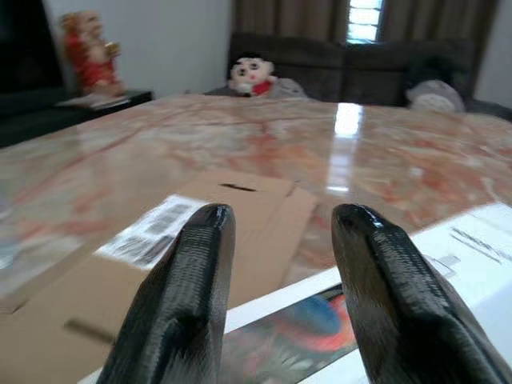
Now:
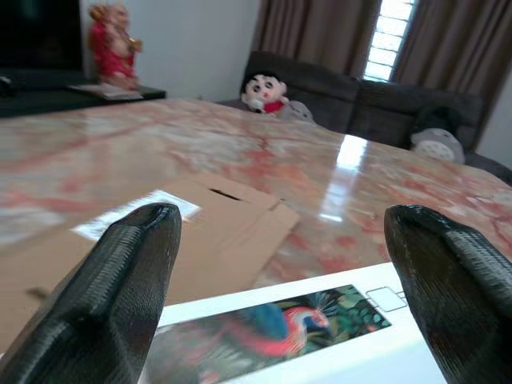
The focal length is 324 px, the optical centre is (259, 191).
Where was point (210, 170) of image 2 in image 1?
[216, 165]
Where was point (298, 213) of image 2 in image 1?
[314, 193]
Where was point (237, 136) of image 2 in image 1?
[234, 124]
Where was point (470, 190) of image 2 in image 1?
[481, 139]
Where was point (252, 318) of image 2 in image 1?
[299, 314]
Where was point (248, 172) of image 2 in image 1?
[254, 160]
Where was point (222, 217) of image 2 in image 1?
[240, 212]
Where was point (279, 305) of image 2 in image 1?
[323, 295]
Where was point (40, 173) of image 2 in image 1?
[47, 199]
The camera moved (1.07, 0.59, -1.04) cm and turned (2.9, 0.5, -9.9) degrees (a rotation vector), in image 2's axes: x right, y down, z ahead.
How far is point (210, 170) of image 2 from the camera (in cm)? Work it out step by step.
Same point in image 1: (216, 165)
Lens distortion: small
Corrected for the turn = (216, 165) rotated by (-2.9, -0.5, 9.9) degrees = (217, 174)
Shift in x = 217 - 210 = 7 px, too small to triangulate
Estimated depth ≈ 43.8 cm
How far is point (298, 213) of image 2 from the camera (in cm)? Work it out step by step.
Same point in image 1: (314, 193)
Lens distortion: small
Corrected for the turn = (314, 193) rotated by (-2.9, -0.5, 9.9) degrees = (309, 219)
Shift in x = 309 - 298 = 11 px
Pixels from centre = 309 - 259 = 50 px
Depth = (focal length * move right - pixels from centre * move ahead) / shift = (324 * 1.07 - 50 * (-1.04)) / 11 = (346.68 - (-52)) / 11 = 398.68 / 11 = 36.2 cm
